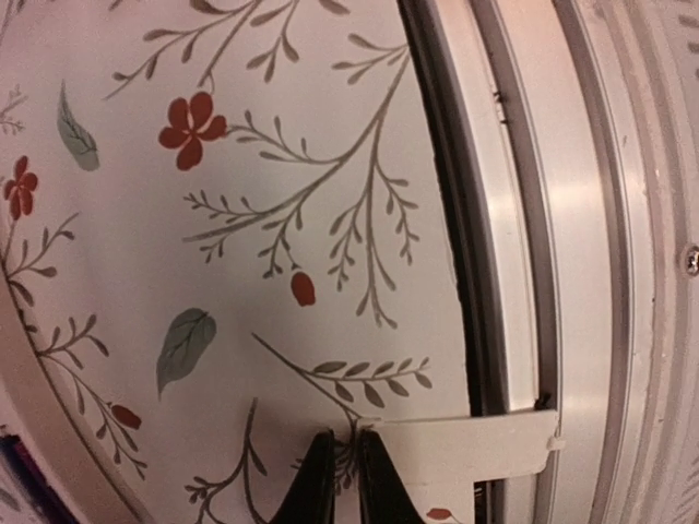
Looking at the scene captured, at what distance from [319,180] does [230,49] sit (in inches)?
1.64

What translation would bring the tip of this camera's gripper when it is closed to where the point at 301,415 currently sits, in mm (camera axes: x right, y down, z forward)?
(-12, -10, 1)

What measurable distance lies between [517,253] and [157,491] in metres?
0.134

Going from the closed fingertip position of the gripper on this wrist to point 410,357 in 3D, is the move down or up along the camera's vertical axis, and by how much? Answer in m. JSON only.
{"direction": "up", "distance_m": 0.027}

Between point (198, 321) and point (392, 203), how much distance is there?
57 millimetres

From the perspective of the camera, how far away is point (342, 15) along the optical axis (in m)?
0.081

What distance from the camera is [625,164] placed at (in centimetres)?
8.7

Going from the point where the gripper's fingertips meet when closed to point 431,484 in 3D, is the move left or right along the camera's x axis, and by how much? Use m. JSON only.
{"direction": "right", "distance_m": 0.026}

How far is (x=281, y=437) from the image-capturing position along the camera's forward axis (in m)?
0.095

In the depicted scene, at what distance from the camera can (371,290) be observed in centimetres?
9.0

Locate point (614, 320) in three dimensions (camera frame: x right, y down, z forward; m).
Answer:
(0.082, 0.020, 0.093)

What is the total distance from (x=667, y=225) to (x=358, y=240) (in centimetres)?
10.0

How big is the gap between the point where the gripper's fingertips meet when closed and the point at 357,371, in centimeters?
2.3

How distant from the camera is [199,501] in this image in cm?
9.8

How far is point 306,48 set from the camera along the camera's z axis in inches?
3.24

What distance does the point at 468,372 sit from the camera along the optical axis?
0.094 m

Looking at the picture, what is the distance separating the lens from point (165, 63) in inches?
3.20

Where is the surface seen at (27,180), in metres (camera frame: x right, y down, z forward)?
(-0.097, -0.023, 0.083)

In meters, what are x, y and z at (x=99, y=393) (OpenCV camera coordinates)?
(-0.076, 0.042, 0.092)

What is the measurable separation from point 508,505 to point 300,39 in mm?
157

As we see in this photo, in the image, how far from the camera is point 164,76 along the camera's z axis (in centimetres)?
8.2

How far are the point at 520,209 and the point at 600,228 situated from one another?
2.8cm
